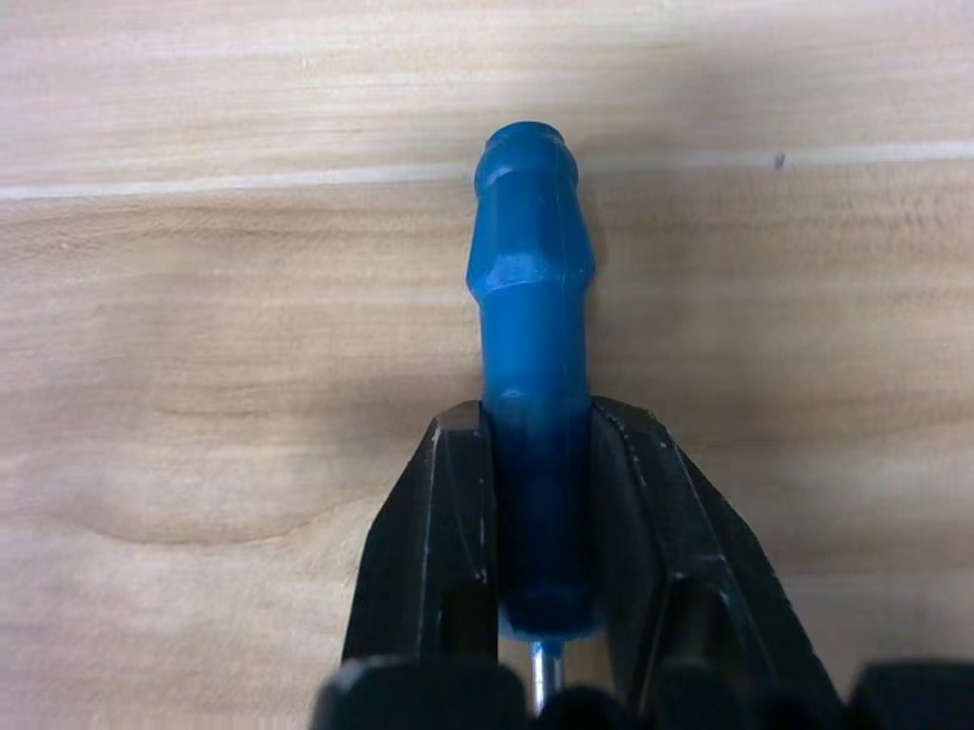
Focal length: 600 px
I'm curious how wide the screwdriver is. Answer: 1.7 centimeters
How long is the screwdriver, measured along its longest visible side? Answer: 8.5 centimeters
